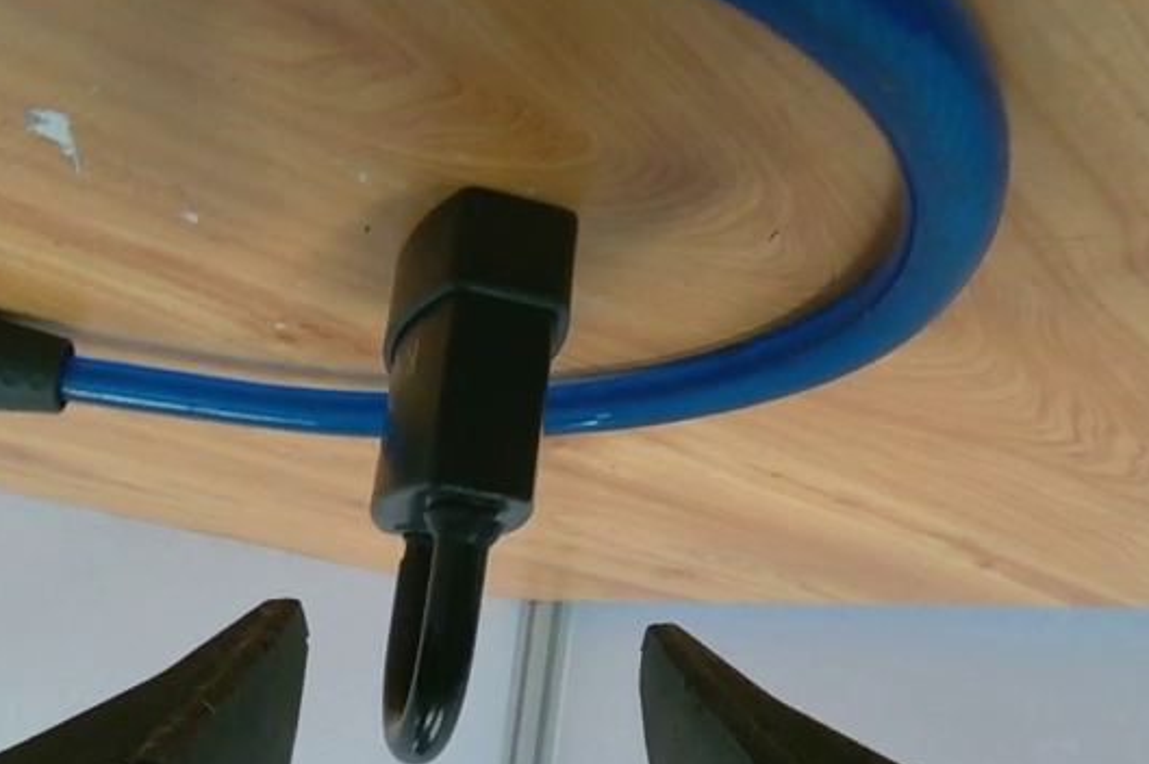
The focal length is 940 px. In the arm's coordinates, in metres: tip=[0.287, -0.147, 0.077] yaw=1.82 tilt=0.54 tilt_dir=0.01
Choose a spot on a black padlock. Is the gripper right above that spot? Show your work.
Black padlock: at (487, 255)
Where the gripper would land: (470, 621)
Error right in the image ≈ -0.006 m
Error up in the image ≈ 0.018 m
Image right, in the arm's axes = (cos(yaw), sin(yaw)) = (cos(1.82), sin(1.82)) = (-0.247, 0.969)
Image up, in the arm's axes = (-sin(yaw), cos(yaw)) = (-0.969, -0.247)
Move = error right · image right + error up · image up = -0.006 · (-0.247, 0.969) + 0.018 · (-0.969, -0.247) = (-0.016, -0.010) m
Target = tip + move = (0.287, -0.147) + (-0.016, -0.010) = (0.271, -0.157) m
Distance to move = √((-0.016)² + (-0.010)²) = 0.019 m
Lined up (within 0.02 m)? 0.019 < 0.02, so yes
